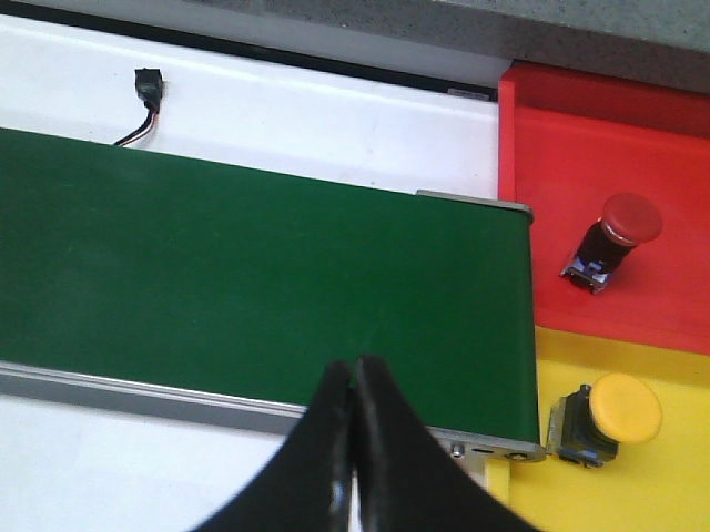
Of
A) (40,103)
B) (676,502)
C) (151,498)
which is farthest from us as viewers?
(40,103)

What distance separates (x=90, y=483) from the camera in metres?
0.317

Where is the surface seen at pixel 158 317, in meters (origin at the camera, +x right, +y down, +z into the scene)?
(-0.106, 0.035, 0.300)

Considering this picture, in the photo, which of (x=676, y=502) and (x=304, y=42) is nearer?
(x=676, y=502)

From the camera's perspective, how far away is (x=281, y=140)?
1.509 feet

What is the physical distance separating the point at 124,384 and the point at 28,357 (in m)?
0.051

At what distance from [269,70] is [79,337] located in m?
0.306

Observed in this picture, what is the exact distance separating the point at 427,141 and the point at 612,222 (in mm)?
175

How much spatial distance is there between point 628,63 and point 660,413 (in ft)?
0.941

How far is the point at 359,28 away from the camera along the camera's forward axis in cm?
45.5

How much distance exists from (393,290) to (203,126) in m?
0.239

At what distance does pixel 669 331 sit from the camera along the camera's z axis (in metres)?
0.403

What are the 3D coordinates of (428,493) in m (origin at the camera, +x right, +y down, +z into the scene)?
(0.009, 0.029, 0.067)

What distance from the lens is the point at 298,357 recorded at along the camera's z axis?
0.296 meters

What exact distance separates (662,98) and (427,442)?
49.7cm

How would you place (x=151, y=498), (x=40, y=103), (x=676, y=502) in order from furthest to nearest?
(x=40, y=103) → (x=676, y=502) → (x=151, y=498)

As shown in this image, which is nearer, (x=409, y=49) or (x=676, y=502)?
(x=676, y=502)

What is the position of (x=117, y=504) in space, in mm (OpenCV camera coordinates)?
(-133, 143, 313)

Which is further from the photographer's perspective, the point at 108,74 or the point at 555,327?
the point at 108,74

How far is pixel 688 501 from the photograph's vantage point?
0.341 m

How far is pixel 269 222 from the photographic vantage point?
0.337 metres

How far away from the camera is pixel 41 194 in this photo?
0.331 m

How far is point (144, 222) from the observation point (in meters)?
0.329
